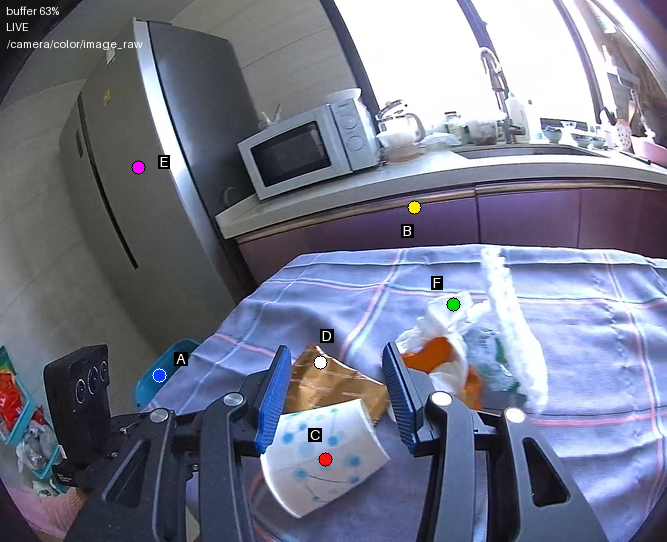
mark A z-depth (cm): 46.5
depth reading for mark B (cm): 58.6
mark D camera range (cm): 24.6
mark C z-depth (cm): 13.3
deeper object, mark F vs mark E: mark E
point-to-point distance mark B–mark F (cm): 46.8
